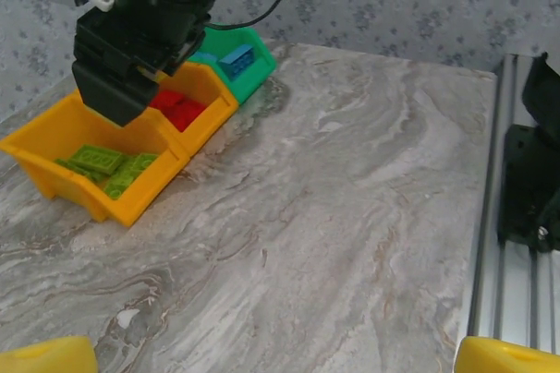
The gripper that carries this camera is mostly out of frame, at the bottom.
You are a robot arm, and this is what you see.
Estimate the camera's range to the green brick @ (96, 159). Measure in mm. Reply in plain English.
Depth: 465 mm.
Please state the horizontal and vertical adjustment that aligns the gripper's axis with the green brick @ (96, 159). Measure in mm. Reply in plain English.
It's 228 mm to the left and 55 mm down in the gripper's frame.
